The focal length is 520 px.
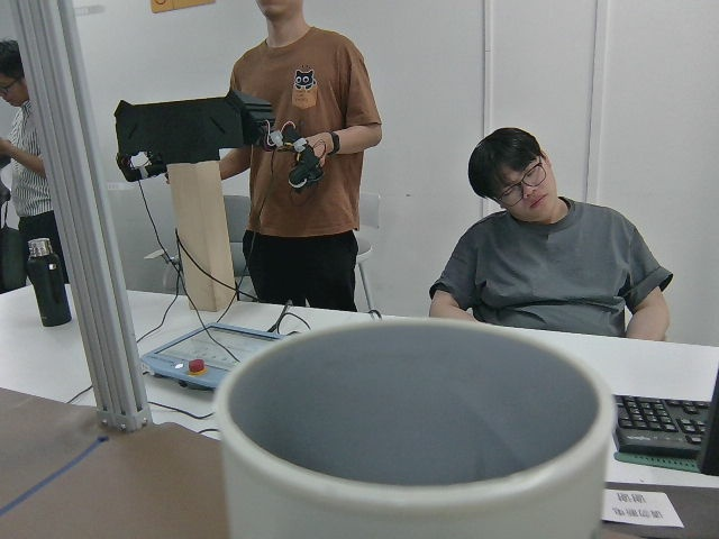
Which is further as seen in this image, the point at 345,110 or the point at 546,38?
the point at 546,38

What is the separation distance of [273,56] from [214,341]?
3.331ft

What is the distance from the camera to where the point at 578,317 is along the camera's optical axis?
4.287 ft

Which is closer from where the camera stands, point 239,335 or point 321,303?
point 239,335

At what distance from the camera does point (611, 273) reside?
1.343 meters

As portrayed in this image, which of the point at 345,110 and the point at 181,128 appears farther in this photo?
the point at 345,110

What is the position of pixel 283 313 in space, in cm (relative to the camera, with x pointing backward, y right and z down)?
(-132.0, -19.6, 11.7)

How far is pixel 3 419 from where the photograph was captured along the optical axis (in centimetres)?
71.9

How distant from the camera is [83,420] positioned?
2.313ft

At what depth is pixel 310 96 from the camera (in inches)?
65.05

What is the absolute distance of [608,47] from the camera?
6.584ft

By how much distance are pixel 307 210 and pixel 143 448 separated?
1116 millimetres

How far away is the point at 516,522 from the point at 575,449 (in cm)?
2.0

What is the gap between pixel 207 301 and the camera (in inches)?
55.07

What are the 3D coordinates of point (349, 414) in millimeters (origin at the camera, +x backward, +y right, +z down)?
(-149, -3, 42)

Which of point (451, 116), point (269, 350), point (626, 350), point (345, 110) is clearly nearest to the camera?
point (269, 350)

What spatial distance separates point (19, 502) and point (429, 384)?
1.967ft

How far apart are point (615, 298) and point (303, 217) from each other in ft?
3.065

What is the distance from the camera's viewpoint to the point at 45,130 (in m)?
0.575

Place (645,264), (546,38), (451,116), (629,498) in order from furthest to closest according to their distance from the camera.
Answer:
1. (451,116)
2. (546,38)
3. (645,264)
4. (629,498)

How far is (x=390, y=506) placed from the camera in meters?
0.076

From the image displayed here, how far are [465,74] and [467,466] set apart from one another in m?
2.292

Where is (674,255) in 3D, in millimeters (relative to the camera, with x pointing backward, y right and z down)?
(-2122, 1283, -50)
